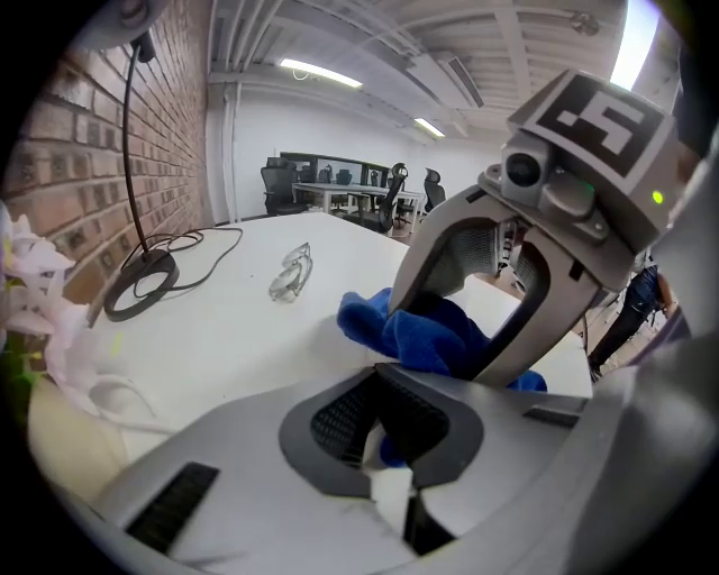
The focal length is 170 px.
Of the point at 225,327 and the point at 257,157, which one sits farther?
the point at 257,157

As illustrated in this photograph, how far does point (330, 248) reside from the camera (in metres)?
0.323

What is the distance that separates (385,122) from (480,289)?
506.2cm

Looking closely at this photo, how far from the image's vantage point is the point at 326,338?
0.492 ft

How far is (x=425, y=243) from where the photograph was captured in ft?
0.357

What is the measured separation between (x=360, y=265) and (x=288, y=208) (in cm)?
253.7

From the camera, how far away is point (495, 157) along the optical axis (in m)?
3.131

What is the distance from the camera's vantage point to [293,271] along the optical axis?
23.1 cm

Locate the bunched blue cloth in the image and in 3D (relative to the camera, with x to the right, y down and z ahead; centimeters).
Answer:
[438, 338], at (3.4, 3.1, 8.2)

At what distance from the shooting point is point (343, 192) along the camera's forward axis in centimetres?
199.6

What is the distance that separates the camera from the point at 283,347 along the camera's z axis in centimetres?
13.3

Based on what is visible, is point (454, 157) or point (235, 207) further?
point (454, 157)

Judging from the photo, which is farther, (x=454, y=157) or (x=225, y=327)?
(x=454, y=157)

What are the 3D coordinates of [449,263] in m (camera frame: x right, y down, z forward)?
(0.053, -0.012, 0.113)

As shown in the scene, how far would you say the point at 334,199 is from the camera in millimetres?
3392

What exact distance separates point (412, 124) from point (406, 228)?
2922mm

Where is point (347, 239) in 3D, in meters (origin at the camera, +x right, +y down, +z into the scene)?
(-0.060, -0.092, 0.379)

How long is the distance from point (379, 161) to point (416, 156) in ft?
4.332
